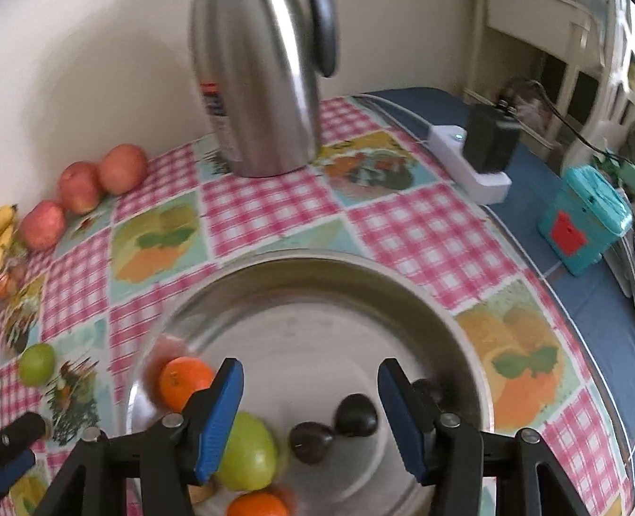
### Compute the depth of the surface at (297, 332) in camera coordinates. In millimetres, please.
204

### Taking depth into account, what's the distance between the surface at (281, 134) and the surface at (297, 332), in millimetres?
200

### Tell me how far it is between the surface at (125, 303) and the surface at (115, 108). In millimetres, please.
289

### If you measured straight from the surface at (516, 258) to the surface at (476, 156) with a ruler, what would you get, in millimetres?
110

### What's the depth to the surface at (115, 108), in millimetres?
299

### What depth does the camera see the surface at (476, 156) at, in millimetres?
252

### distance camera the surface at (125, 303)
In millimetres, please.
231

